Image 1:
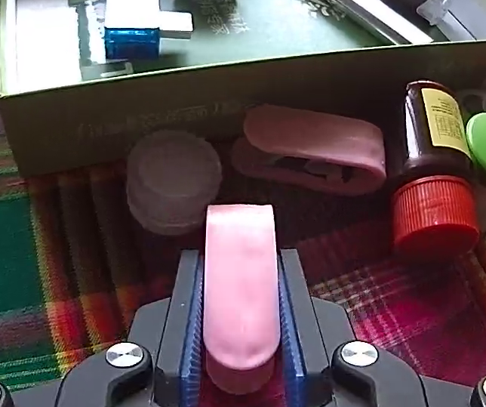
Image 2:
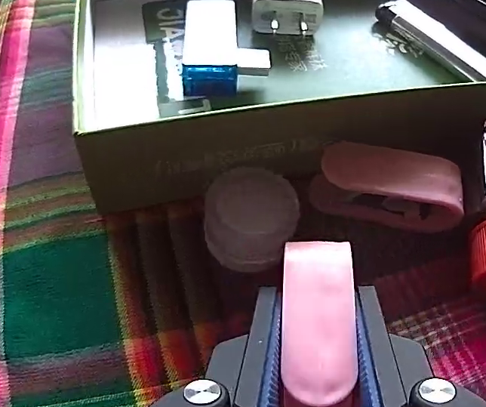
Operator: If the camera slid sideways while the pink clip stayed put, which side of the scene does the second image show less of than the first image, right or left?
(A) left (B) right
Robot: B
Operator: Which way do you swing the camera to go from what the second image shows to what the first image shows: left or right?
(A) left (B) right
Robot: B
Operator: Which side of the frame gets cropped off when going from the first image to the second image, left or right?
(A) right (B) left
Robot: A
